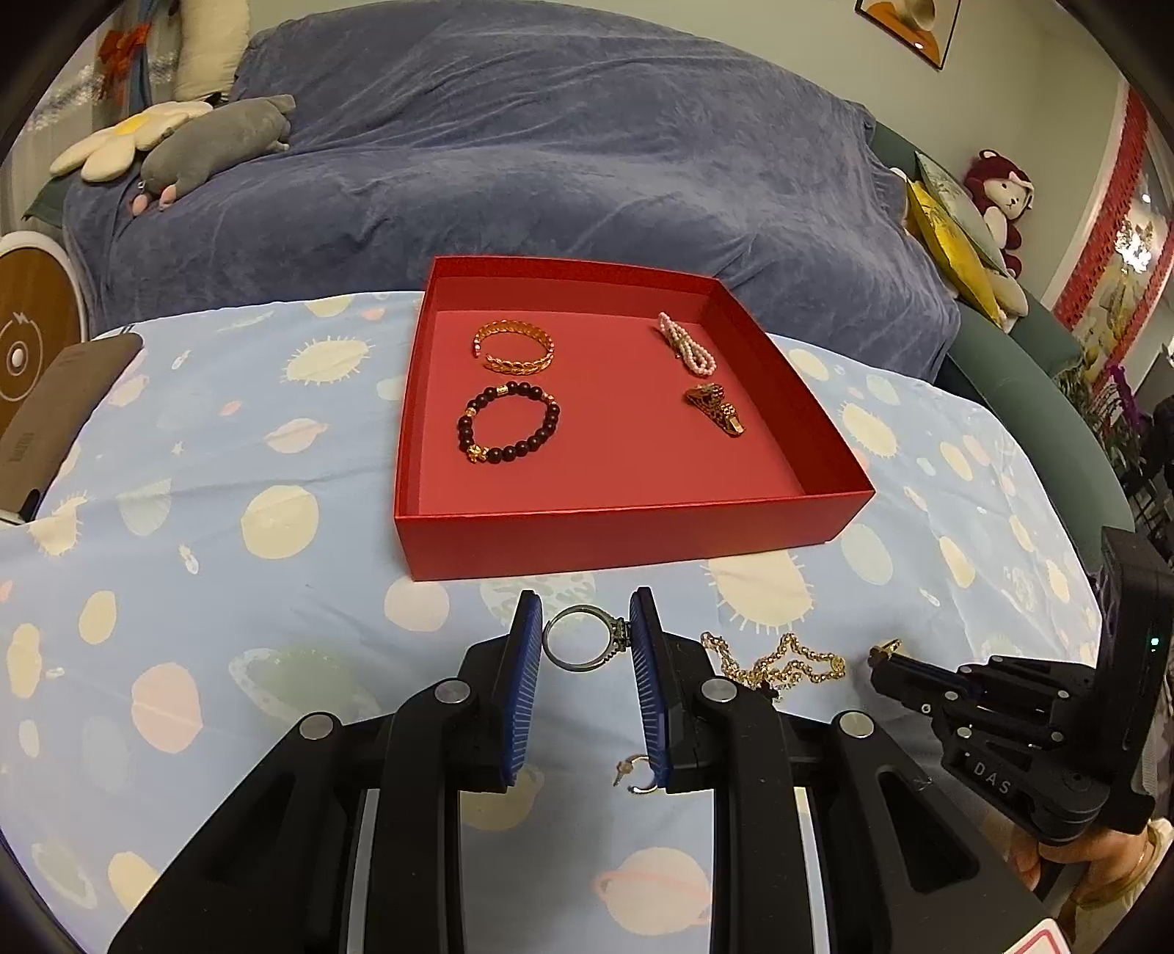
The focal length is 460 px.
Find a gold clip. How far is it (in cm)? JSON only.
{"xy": [706, 395], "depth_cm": 29.8}
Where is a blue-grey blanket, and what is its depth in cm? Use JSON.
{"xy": [491, 127], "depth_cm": 78.0}
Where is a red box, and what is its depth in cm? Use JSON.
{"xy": [637, 478], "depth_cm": 25.8}
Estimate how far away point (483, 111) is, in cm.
76.2
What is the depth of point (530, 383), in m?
0.293
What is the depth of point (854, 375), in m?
0.416
